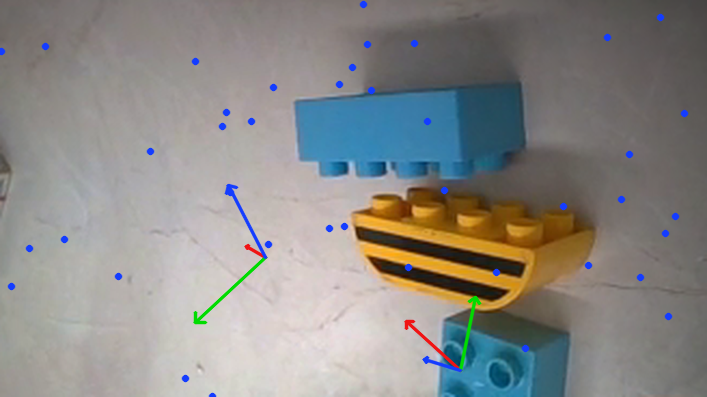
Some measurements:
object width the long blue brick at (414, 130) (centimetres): 2.5
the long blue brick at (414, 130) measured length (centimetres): 6.9
